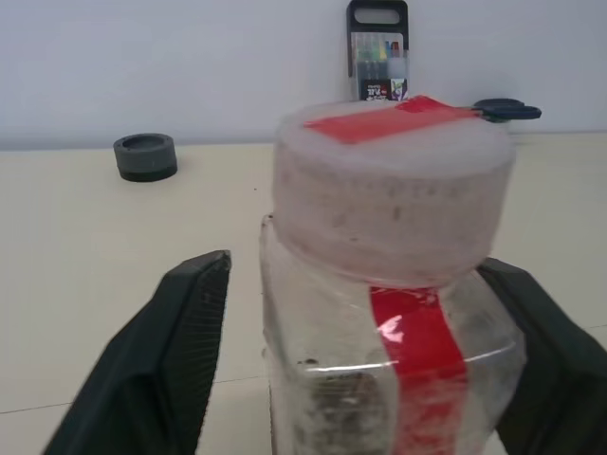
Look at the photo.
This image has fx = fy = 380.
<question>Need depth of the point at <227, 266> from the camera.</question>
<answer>around 0.096 metres</answer>
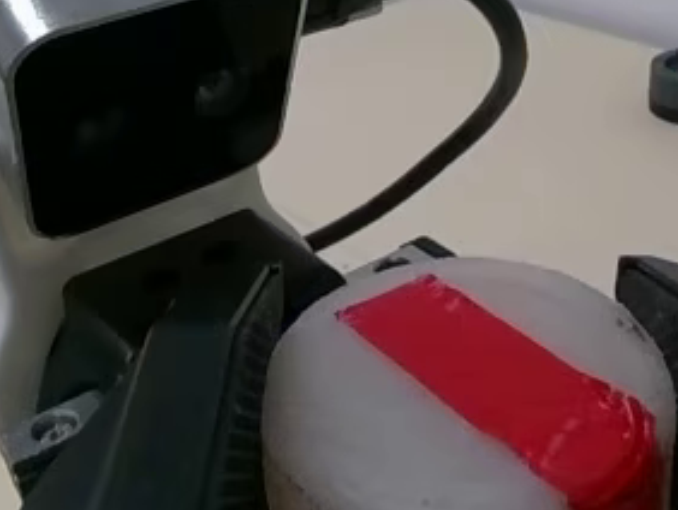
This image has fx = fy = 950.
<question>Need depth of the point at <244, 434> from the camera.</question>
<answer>around 0.076 metres</answer>
